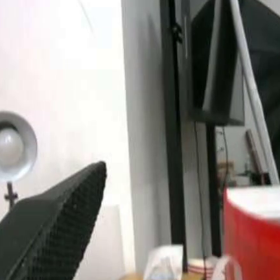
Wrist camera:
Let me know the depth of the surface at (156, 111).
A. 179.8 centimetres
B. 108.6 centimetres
B
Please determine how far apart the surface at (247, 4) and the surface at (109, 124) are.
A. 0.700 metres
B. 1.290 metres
A
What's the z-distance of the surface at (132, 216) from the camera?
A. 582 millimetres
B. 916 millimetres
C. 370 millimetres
B
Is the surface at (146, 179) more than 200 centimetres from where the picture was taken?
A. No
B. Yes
A
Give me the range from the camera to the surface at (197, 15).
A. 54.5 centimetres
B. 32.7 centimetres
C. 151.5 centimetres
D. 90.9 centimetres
D
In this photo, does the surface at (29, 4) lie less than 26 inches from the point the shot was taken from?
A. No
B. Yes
A
